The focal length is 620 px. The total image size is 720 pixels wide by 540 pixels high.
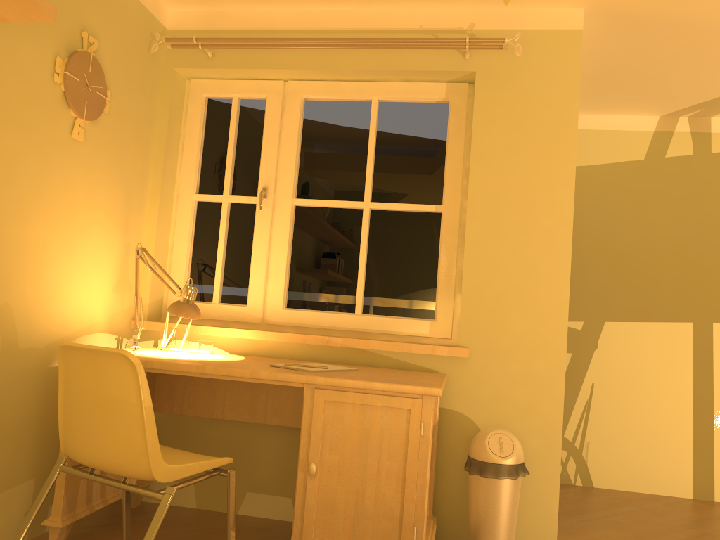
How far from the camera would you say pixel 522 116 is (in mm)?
2805

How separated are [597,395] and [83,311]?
3.05 m

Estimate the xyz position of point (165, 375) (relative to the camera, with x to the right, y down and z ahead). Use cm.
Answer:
(-90, 49, 289)

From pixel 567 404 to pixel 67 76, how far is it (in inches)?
131

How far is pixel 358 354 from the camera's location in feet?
9.27

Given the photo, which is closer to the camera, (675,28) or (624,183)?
(675,28)

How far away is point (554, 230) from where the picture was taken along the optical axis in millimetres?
2736

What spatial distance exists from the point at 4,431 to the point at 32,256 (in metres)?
0.62

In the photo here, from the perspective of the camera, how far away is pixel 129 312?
2951 mm

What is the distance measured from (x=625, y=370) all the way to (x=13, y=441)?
3.39 metres

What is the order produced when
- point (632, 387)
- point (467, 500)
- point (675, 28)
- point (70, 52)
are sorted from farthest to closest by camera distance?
point (632, 387), point (675, 28), point (467, 500), point (70, 52)

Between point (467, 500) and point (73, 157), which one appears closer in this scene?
point (73, 157)

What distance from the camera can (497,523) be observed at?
2.39 meters

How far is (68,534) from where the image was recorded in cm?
244

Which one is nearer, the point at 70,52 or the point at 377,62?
the point at 70,52

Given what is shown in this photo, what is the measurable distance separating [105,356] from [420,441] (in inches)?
40.4

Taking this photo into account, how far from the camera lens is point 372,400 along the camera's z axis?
211 cm

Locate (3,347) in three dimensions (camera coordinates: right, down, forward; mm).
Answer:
(-1231, 268, 2150)

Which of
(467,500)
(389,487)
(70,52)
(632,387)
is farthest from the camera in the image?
(632,387)

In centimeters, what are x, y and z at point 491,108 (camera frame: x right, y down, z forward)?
(60, -73, 283)

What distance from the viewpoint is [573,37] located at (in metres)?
2.80

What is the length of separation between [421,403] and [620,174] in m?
2.71

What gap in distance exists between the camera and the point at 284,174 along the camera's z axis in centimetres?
310
